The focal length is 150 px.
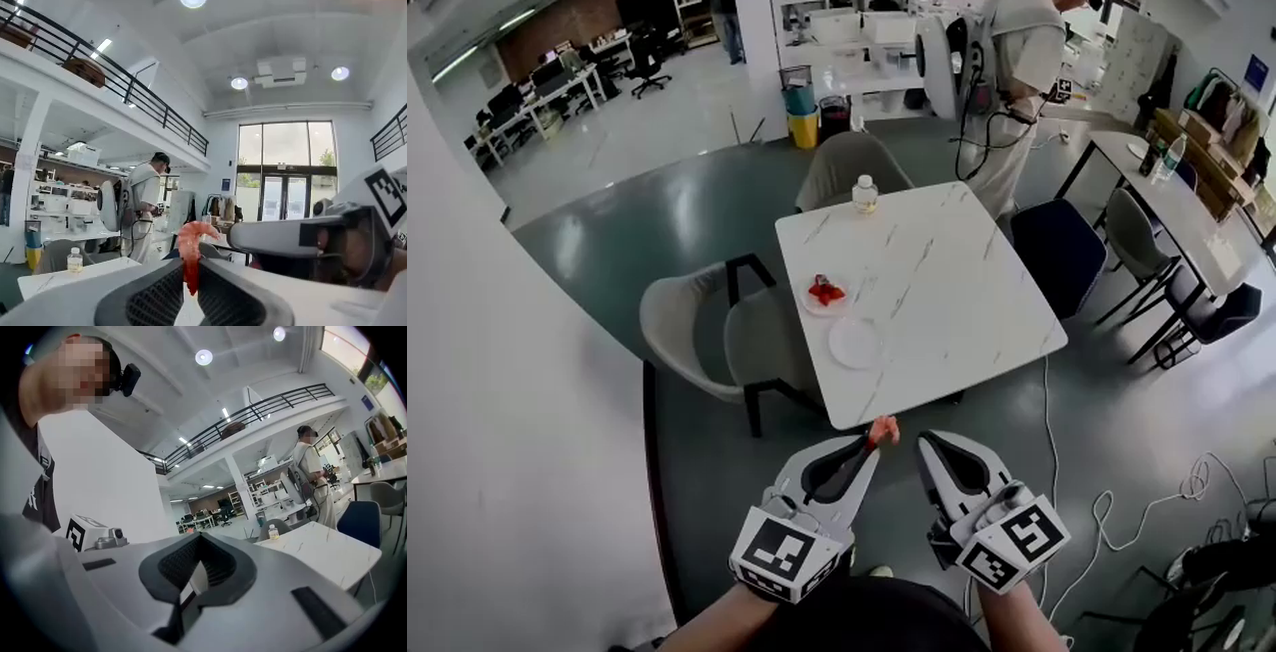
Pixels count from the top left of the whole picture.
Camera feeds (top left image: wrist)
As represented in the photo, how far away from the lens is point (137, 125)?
299.2cm

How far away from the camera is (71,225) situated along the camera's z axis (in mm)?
2001

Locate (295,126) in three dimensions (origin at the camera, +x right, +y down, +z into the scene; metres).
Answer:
(3.517, -1.477, 5.537)

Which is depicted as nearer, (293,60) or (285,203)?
(293,60)

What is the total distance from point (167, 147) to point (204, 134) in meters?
2.856

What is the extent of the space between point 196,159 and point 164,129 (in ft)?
6.102

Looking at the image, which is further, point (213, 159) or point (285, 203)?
point (213, 159)

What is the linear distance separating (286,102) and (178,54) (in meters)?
4.056

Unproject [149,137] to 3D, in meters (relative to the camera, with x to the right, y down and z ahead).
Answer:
(-1.191, -0.587, 3.316)

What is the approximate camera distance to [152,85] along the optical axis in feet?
12.728

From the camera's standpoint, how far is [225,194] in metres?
5.531

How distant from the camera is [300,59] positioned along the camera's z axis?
374.6cm

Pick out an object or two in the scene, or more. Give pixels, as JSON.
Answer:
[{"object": "shrimp", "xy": [192, 251]}]

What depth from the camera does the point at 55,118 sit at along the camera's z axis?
2476 mm

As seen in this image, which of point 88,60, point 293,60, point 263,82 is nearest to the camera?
point 88,60

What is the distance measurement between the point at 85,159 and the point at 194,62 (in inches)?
180.78

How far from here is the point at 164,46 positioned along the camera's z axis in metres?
3.906

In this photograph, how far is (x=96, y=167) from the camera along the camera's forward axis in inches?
88.52
